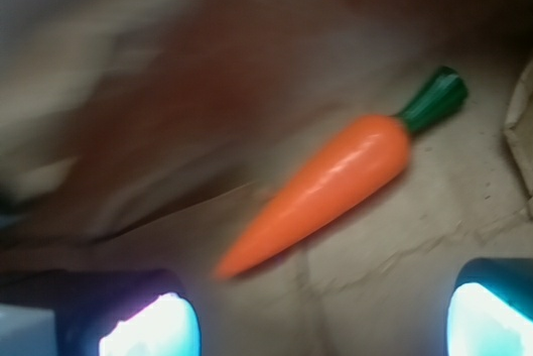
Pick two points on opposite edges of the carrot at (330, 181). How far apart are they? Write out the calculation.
Real size ≈ 13.1 cm
Edges: (217, 267), (462, 82)
Apparent size = √((462 - 217)² + (267 - 82)²) = 307 px
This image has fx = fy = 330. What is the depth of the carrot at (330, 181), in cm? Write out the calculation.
Distance = focal length × real size / apparent size = 330 × 13.1 / 307 = 14.1 cm
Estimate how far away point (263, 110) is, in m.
0.153
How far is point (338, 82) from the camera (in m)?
0.154
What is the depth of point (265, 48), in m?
0.134
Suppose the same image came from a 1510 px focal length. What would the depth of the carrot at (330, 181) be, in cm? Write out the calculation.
Distance = focal length × real size / apparent size = 1510 × 13.1 / 307 = 64.4 cm
